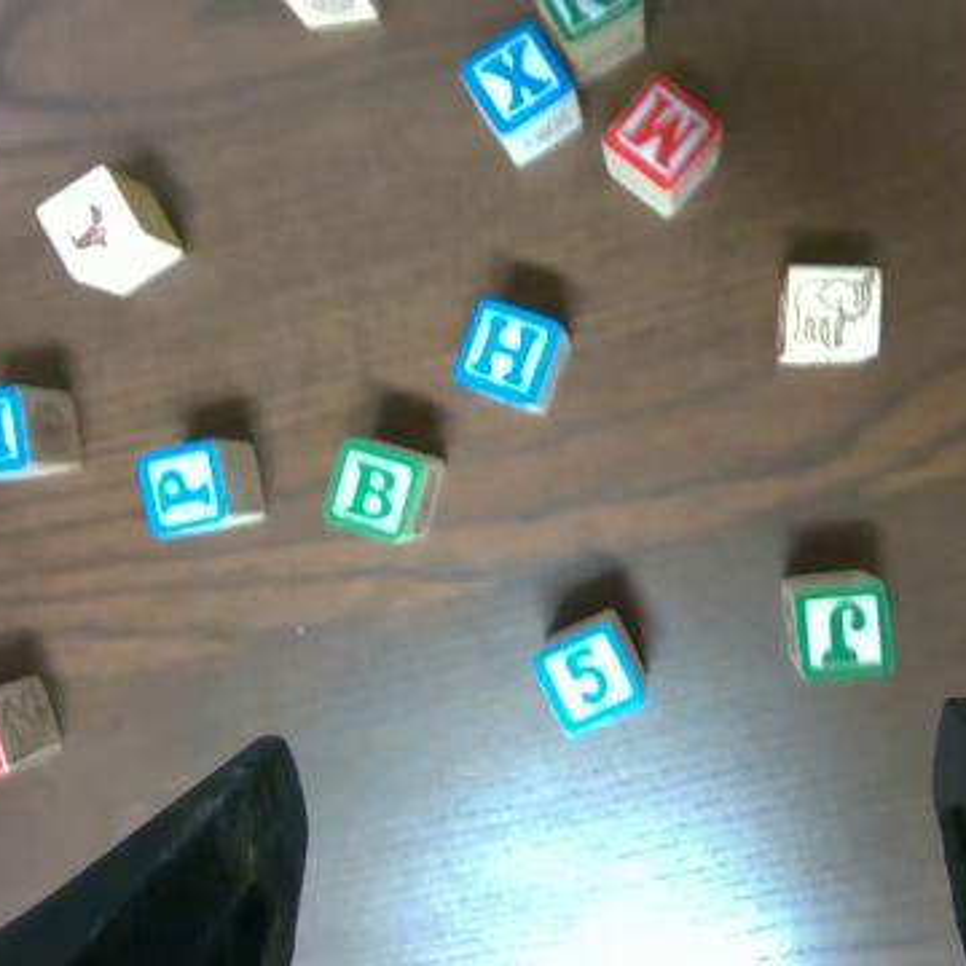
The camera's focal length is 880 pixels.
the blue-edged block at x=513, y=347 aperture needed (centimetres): 3.5
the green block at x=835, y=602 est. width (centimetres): 3.2
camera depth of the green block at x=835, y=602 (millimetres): 286
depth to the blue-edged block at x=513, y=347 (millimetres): 295
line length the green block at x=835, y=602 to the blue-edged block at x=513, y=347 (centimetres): 13.7
